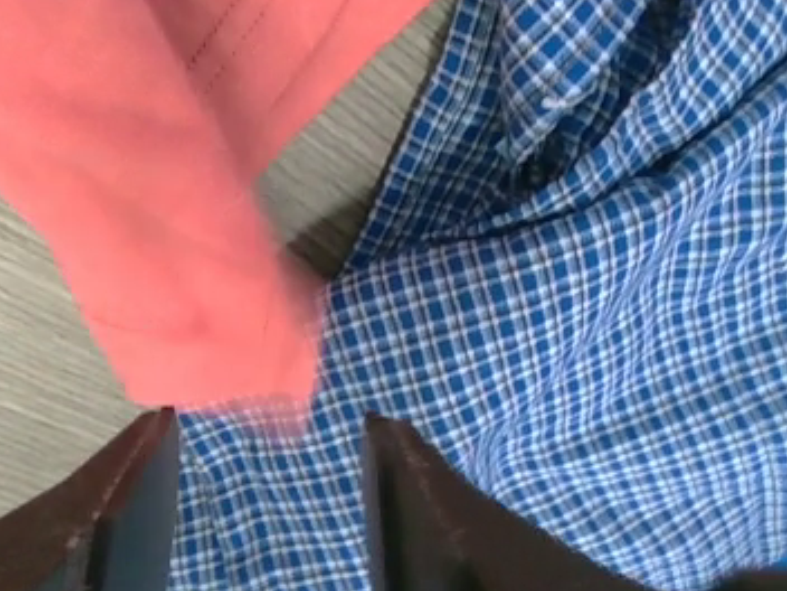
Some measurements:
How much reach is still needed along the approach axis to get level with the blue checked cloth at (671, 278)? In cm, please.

About 7.3 cm, forward only.

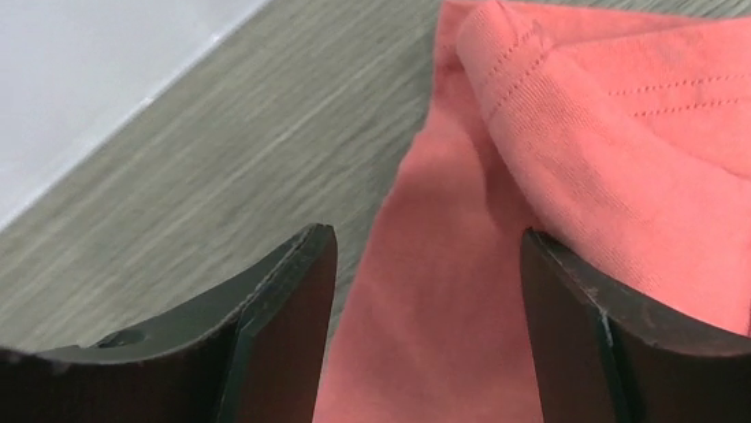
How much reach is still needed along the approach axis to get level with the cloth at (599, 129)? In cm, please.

About 1.0 cm, forward only.

